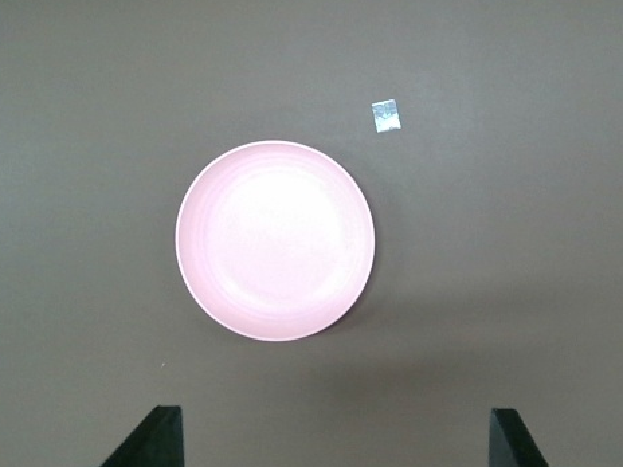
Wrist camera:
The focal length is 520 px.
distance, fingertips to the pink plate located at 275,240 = 375 mm
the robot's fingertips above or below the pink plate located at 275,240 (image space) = below
